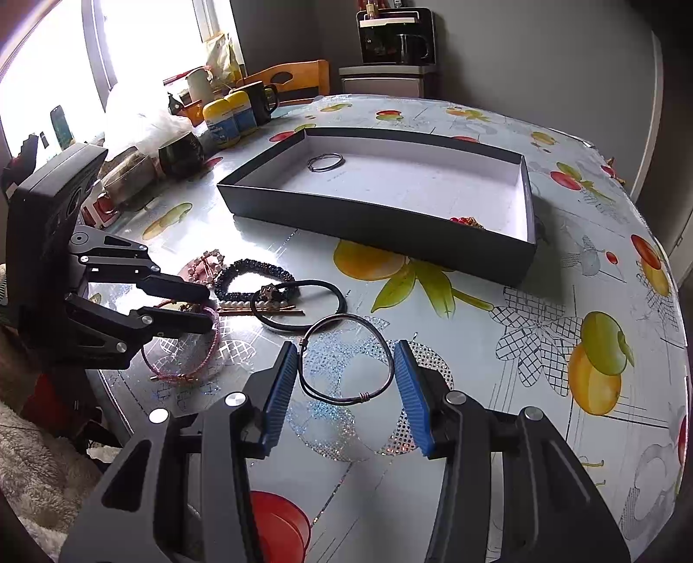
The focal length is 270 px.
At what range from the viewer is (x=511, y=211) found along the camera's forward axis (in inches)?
8.47

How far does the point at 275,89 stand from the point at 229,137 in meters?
0.187

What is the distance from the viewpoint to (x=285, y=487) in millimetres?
104

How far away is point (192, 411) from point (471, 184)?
321 millimetres

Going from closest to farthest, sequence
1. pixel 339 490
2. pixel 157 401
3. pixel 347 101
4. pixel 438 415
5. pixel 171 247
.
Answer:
pixel 438 415, pixel 339 490, pixel 157 401, pixel 171 247, pixel 347 101

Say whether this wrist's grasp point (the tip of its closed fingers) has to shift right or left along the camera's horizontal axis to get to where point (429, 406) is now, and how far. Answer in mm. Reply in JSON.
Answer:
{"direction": "right", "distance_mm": 25}

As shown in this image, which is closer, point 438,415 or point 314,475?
point 438,415

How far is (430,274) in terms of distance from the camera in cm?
18.3

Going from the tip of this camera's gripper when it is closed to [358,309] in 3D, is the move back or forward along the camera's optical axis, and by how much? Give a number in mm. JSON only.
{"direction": "forward", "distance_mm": 44}

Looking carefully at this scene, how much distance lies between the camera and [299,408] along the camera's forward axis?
0.134 metres

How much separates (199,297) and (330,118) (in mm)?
490

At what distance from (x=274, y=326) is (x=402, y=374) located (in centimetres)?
9.6

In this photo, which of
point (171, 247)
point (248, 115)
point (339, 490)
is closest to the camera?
point (339, 490)

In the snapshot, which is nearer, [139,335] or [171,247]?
[139,335]

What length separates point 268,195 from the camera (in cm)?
22.0

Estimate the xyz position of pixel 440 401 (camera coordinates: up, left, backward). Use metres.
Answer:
(-0.038, -0.031, -0.076)

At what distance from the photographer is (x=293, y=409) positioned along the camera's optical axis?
0.441 ft

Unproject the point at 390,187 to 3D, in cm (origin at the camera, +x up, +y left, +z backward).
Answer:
(10.0, -4.8, -26.1)

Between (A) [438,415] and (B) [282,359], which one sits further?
(B) [282,359]

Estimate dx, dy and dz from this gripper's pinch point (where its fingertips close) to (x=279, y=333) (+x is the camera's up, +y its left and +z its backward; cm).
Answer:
(0.4, 4.3, -3.9)

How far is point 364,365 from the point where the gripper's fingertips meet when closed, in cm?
2.3

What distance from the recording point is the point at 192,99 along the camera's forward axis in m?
0.534

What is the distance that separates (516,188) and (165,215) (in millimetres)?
465

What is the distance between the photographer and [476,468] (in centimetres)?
4.7

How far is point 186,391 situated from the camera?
145 mm

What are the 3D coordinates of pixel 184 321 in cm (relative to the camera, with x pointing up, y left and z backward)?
(-2.5, 10.7, -15.5)

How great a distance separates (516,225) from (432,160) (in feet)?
0.442
